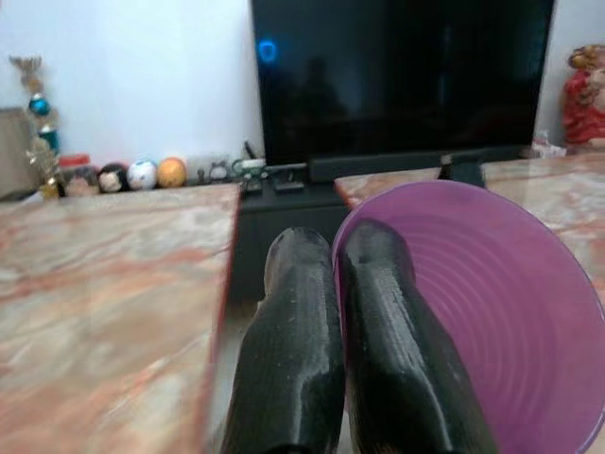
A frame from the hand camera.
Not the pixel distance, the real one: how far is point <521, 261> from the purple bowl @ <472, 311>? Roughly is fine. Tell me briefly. About 22 mm.
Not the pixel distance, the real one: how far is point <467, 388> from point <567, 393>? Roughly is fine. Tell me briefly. About 58 mm.
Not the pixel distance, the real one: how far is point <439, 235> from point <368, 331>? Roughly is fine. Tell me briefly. About 73 mm.
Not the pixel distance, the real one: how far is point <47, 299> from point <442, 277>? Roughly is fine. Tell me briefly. About 461 mm.
